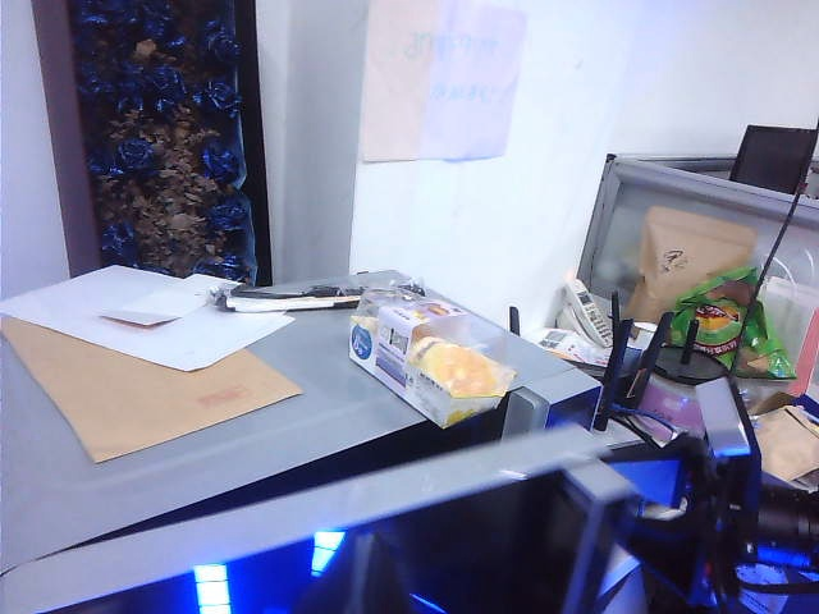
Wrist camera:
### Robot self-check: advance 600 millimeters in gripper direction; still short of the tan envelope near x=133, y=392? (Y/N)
N

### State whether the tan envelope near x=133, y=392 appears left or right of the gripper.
Left.

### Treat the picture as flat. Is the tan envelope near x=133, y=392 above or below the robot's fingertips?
Above.

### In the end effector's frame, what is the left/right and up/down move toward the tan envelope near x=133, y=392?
Left 194 millimeters, down 170 millimeters.

